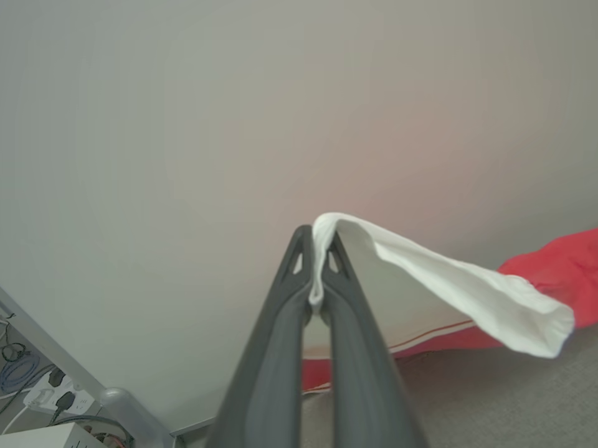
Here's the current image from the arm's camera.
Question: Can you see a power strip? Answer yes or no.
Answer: Yes.

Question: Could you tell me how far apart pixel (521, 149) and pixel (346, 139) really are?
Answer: Straight line: 24.1 centimeters.

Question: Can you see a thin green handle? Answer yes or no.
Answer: No.

